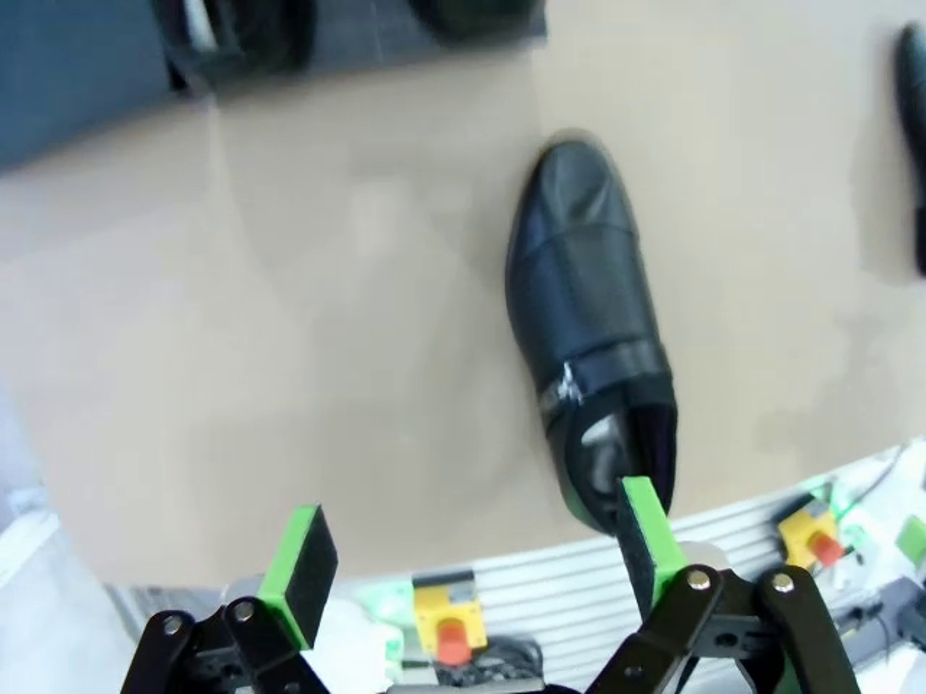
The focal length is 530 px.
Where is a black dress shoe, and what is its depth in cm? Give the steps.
Pixel: (580, 307)
Edges: (522, 353), (656, 321)
Size in the image = √((656 − 522)² + (353 − 321)²) = 138 px
True size ≈ 8.9 cm
Distance from the camera = focal length × true size / size in the image = 530 × 8.9 / 138 = 34.2 cm
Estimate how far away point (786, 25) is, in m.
0.325
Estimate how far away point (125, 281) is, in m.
0.331
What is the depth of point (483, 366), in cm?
37.4
